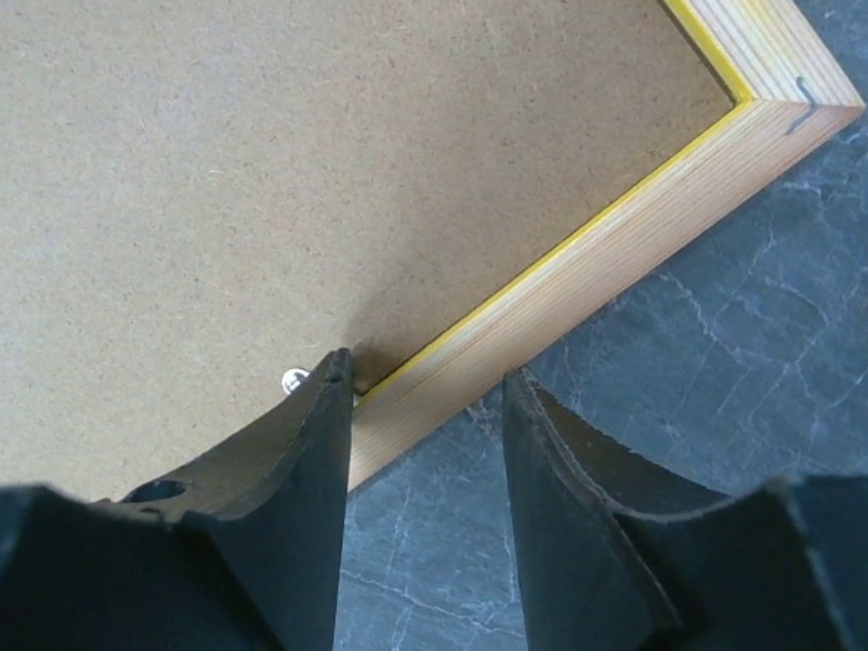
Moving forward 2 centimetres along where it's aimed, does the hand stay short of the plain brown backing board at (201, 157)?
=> Yes
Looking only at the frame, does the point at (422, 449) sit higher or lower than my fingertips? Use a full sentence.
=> The point at (422, 449) is lower in the frame.
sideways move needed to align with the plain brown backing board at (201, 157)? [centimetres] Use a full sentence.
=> The left/right gap between the gripper fingers and the plain brown backing board at (201, 157) measures 5.3 centimetres to the left.
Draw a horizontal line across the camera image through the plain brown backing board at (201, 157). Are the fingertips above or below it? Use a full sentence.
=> In the camera image, the fingertips are below the plain brown backing board at (201, 157).
